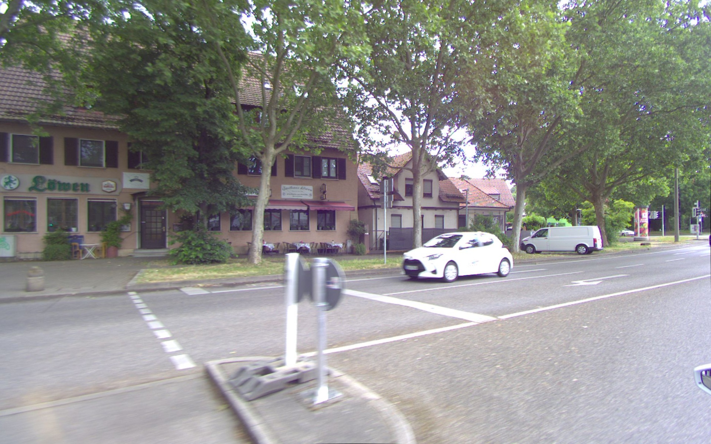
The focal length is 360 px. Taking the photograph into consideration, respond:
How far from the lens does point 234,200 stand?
56.0ft

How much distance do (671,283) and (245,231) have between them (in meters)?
19.2

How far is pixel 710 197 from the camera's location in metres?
65.7

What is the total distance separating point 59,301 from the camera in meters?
7.99

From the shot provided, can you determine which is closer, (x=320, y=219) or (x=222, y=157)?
(x=222, y=157)

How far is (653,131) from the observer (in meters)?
27.7

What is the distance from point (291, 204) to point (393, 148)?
6508mm

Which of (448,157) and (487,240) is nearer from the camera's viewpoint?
(487,240)

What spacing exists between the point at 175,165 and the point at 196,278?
5938 millimetres

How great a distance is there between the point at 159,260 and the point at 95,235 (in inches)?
223

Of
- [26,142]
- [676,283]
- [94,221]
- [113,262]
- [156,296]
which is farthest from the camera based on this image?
[94,221]

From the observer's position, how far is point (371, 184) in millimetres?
25897

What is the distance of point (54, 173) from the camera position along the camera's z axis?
1796 cm

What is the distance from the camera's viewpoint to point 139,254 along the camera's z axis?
62.5 feet

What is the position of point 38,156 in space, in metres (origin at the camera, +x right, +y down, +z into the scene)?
(-15.57, -3.20, 17.75)

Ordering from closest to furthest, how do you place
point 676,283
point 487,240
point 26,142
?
point 676,283
point 487,240
point 26,142

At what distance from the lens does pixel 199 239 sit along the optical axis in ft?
53.4

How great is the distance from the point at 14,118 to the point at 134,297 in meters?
15.3

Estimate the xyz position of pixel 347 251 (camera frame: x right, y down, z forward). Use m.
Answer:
(-0.65, 1.64, 23.18)

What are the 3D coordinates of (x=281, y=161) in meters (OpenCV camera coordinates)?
(-4.72, -3.73, 22.40)

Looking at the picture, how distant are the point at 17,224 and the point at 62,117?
7178 millimetres

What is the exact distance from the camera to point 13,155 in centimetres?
1743
